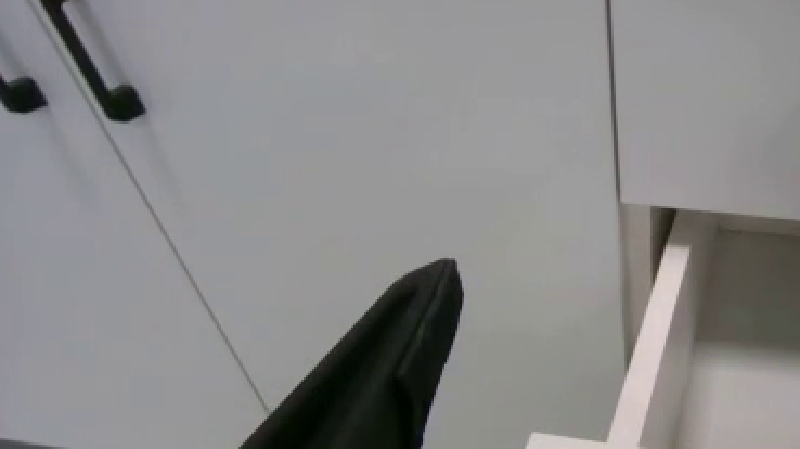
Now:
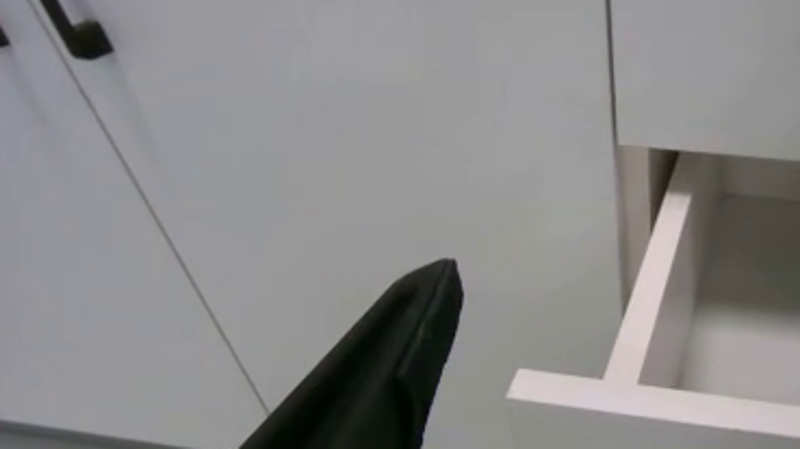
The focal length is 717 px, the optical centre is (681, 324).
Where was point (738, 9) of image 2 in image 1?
[734, 88]
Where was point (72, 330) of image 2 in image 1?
[98, 362]
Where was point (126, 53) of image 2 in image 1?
[159, 115]
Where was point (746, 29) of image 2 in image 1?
[742, 105]
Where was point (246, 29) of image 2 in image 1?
[271, 96]
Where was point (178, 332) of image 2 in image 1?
[200, 365]
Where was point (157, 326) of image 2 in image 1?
[179, 359]
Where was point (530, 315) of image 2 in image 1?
[537, 356]
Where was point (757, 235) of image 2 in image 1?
[754, 273]
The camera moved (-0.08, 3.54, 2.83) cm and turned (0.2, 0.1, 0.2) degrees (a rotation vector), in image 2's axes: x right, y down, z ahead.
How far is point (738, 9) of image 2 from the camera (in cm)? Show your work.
Match in image 1: (734, 88)
Lens distortion: small
Without the rotation = (734, 88) rotated by (-0.2, -0.1, -0.2) degrees = (732, 91)
Parallax in y = 91 - 9 = 82 px
Pixels from centre = 91 - 324 = -233 px
Depth = (focal length * move down - pixels from centre * move ahead) / parallax = (717 * 3.54 - (-233) * 2.83) / 82 = (2538.18 - (-659.39)) / 82 = 3197.57 / 82 = 39.0 cm
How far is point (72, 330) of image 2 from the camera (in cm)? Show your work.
Match in image 1: (98, 362)
Lens distortion: small
Without the rotation = (98, 362) rotated by (-0.2, -0.1, -0.2) degrees = (96, 367)
Parallax in y = 367 - 330 = 37 px
Pixels from centre = 367 - 324 = 43 px
Depth = (focal length * move down - pixels from centre * move ahead) / parallax = (717 * 3.54 - 43 * 2.83) / 37 = (2538.18 - 121.69) / 37 = 2416.49 / 37 = 65.3 cm
